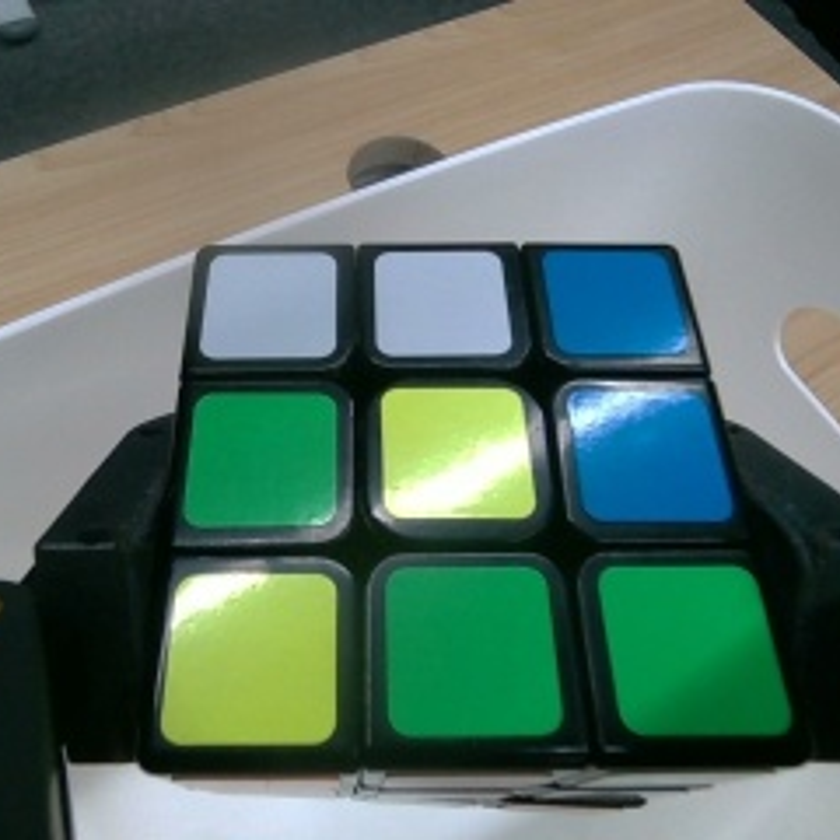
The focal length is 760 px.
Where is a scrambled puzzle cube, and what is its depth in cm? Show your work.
Location: (446, 509)
Edges: (169, 518), (743, 518)
Apparent span = 743 - 169 = 574 px
Actual span: about 5.9 cm
Depth = focal length * actual span / apparent span = 760 * 5.9 / 574 = 7.8 cm
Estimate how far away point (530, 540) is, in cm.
7.6
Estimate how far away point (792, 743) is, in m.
0.067
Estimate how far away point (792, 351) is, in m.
0.324
